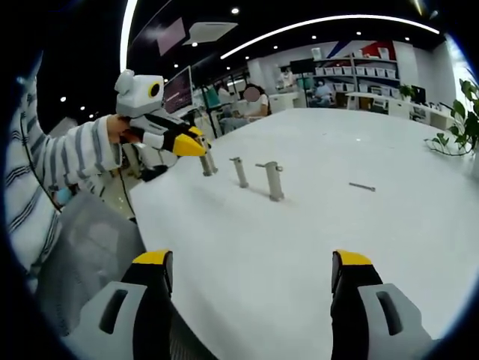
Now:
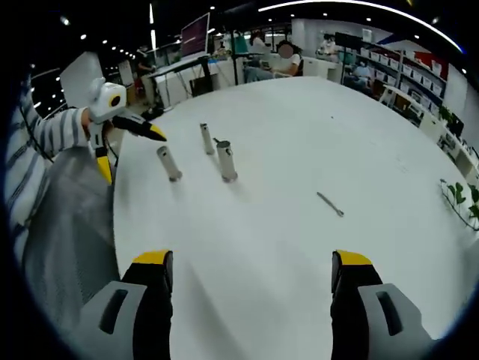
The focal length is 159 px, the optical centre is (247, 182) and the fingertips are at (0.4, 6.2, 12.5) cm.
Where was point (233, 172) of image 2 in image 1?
[279, 191]
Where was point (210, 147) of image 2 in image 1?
[243, 179]
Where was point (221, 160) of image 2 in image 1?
[270, 180]
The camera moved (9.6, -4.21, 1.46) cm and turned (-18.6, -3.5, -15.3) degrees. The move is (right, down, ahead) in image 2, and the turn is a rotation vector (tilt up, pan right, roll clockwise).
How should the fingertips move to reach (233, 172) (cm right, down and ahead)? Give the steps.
Match in image 1: (279, 191)
Lens distortion: small
Without the rotation = (279, 191) rotated by (18.6, 3.5, 15.3) degrees = (294, 149)
Disparity in x = 294 - 233 = 61 px
Pixels from centre = 294 - 247 = 47 px
Depth = (focal length * move right - pixels from centre * move ahead) / disparity = (159 * 9.6 - 47 * 1.46) / 61 = (1526.4 - 68.62) / 61 = 1457.78 / 61 = 23.9 cm
Right of the camera = (x - centre x) * depth / focal length = (233 - 247) * 23.9 / 159 = -2.1 cm
Down from the camera = (y - centre y) * depth / focal length = (172 - 182) * 23.9 / 159 = -1.5 cm
Offset = (right, down, depth) - fingertips = (-2.1, -1.5, 23.9) - (0.4, 6.2, 12.5) = (-2.5, -7.7, 11.4) cm
Between the fingers? no
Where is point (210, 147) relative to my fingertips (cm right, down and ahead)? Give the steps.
Match in image 1: (243, 179)
Lens distortion: small
Without the rotation = (243, 179) rotated by (18.6, 3.5, 15.3) degrees = (261, 126)
Disparity in x = 261 - 210 = 51 px
Pixels from centre = 261 - 247 = 14 px
Depth = (focal length * move right - pixels from centre * move ahead) / disparity = (159 * 9.6 - 14 * 1.46) / 51 = (1526.4 - 20.44) / 51 = 1505.96 / 51 = 29.5 cm
Right of the camera: about -7.1 cm
Down from the camera: about -6.8 cm
Offset = (right, down, depth) - fingertips = (-7.1, -6.8, 29.5) - (0.4, 6.2, 12.5) = (-7.5, -13.0, 17.0) cm
Between the fingers? no
